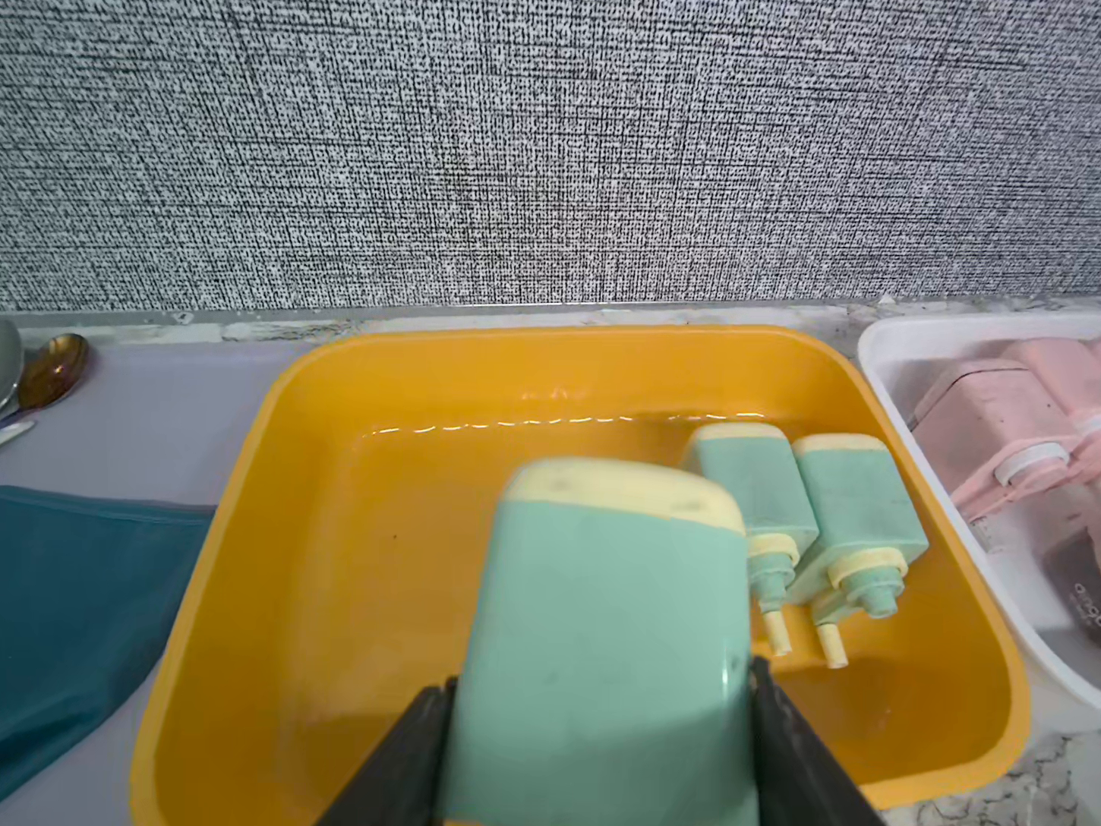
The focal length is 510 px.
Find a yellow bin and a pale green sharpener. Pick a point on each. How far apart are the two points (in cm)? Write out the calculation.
Yellow bin: pixel (327, 610), depth ≈ 27.3 cm
Pale green sharpener: pixel (600, 767), depth ≈ 7.3 cm
Difference across the image ≈ 15.0 cm
Depth difference = 27.3 - 7.3 = 20.0 cm
Distance = √(difference across the image² + depth difference²) = √(15.0² + 20.0²) = 25.0 cm
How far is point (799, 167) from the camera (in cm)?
45.0
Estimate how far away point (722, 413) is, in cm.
37.4
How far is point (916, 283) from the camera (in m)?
0.530
